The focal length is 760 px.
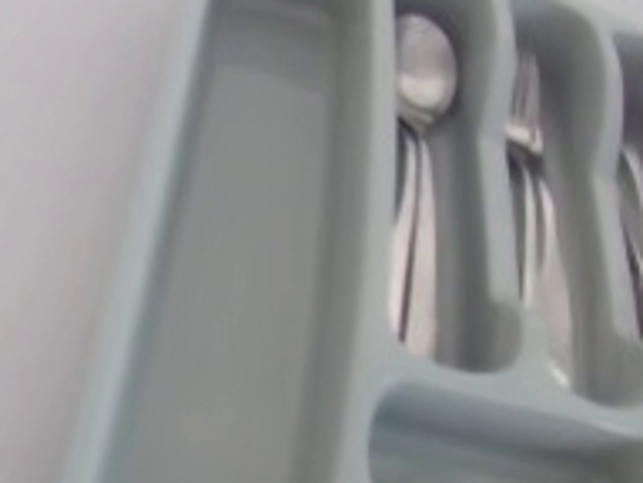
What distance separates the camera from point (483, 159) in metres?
0.35

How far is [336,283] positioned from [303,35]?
6.55 inches

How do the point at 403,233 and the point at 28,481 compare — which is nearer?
the point at 28,481

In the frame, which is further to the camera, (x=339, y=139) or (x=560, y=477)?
(x=339, y=139)

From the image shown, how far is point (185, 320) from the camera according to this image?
28.6 centimetres

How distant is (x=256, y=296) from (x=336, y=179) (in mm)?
67

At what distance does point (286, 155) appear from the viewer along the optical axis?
1.137 ft

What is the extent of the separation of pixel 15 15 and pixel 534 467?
321 mm

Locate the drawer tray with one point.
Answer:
(209, 340)

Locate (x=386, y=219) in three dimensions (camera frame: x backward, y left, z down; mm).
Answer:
(-278, -24, -8)

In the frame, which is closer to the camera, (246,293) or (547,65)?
(246,293)

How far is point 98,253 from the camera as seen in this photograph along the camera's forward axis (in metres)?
0.29

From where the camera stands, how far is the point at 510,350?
273mm

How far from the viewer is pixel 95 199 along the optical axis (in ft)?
1.01

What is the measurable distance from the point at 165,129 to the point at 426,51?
0.17m

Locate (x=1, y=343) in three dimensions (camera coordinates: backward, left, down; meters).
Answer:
(-0.260, 0.117, 0.037)

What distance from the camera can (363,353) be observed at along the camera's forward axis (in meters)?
0.25

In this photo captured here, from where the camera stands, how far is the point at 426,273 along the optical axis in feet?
1.07
